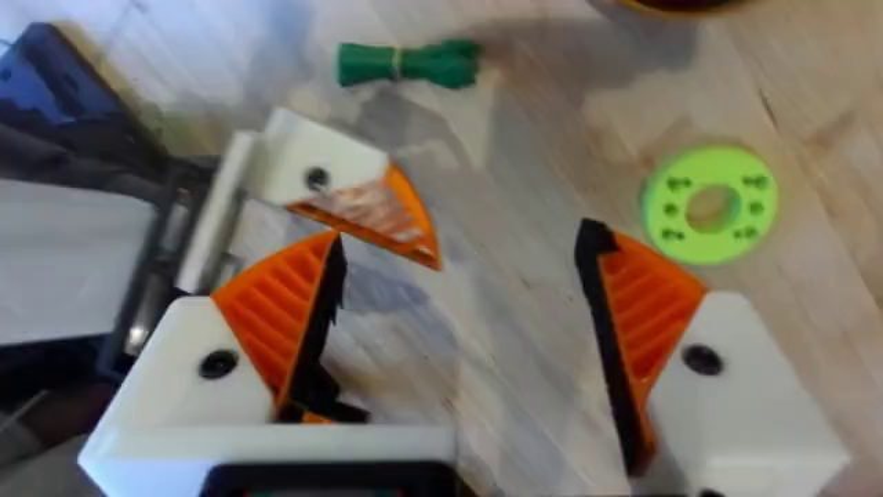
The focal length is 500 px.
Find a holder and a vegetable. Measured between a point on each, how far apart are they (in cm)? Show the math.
Holder: pixel (668, 214), depth ≈ 37.1 cm
Vegetable: pixel (407, 62), depth ≈ 34.2 cm
Gap across the image ≈ 21.5 cm
Depth gap = 37.1 − 34.2 = 2.9 cm
Straight-line distance = √(gap across the image² + depth gap²) = √(21.5² + 2.9²) = 21.7 cm
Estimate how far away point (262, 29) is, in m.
0.370
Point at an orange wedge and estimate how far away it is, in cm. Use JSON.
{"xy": [387, 220], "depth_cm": 23.1}
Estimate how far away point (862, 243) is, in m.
0.378
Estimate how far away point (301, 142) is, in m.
0.218
